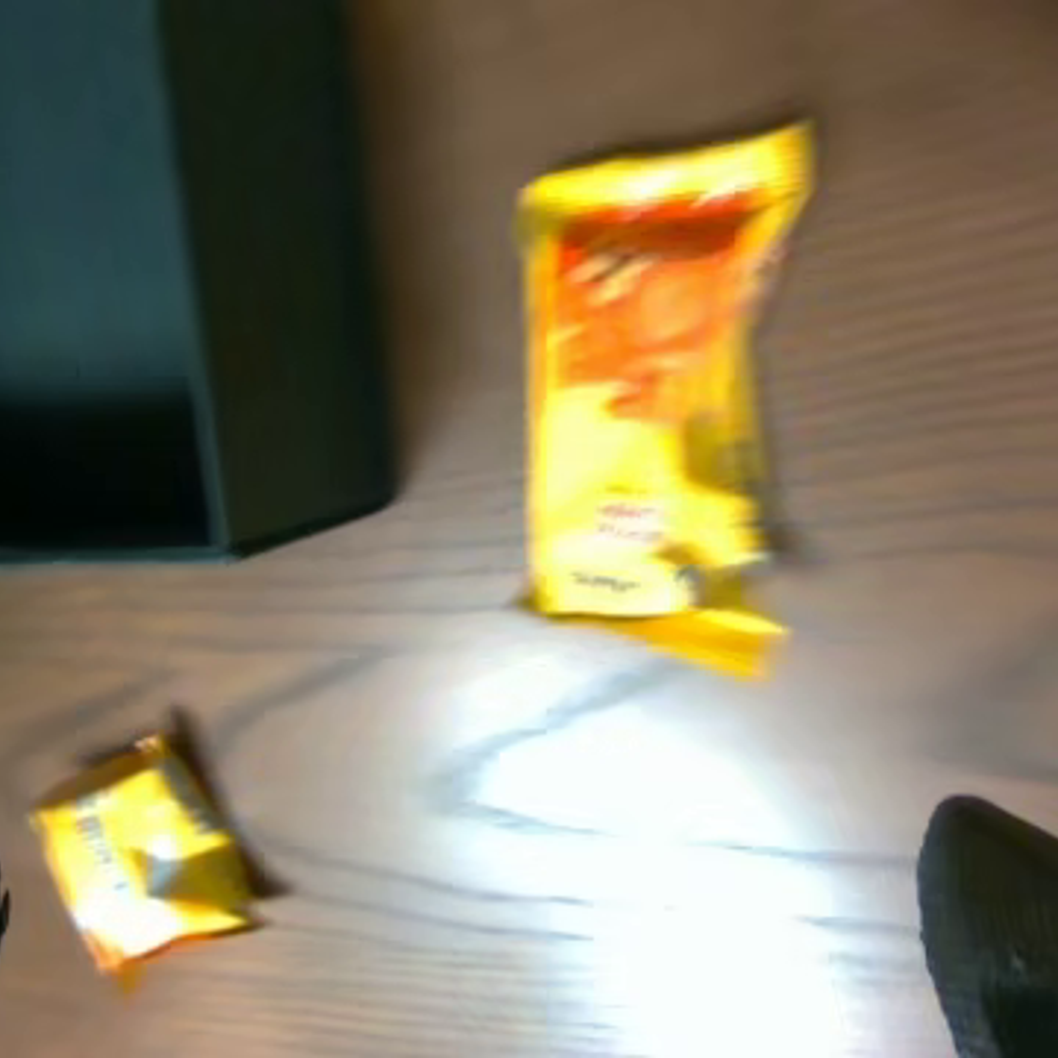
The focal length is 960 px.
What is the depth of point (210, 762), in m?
0.321
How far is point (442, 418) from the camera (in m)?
0.267
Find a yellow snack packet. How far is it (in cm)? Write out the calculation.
Pixel: (650, 233)
Endpoints: (665, 157), (665, 648)
Span in the image = 648 − 157 = 491 px
Real span ≈ 11.4 cm
Distance = focal length × real span / span in the image = 960 × 11.4 / 491 = 22.3 cm
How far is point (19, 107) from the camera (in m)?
0.303
